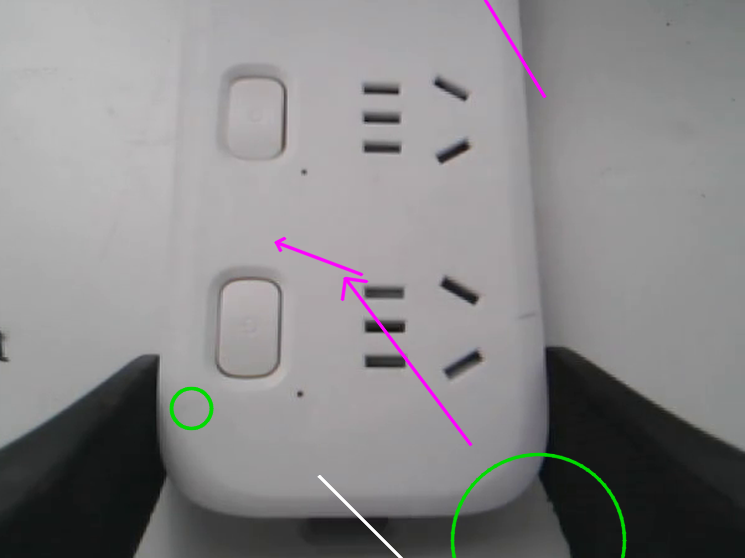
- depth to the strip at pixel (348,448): 10.1 cm
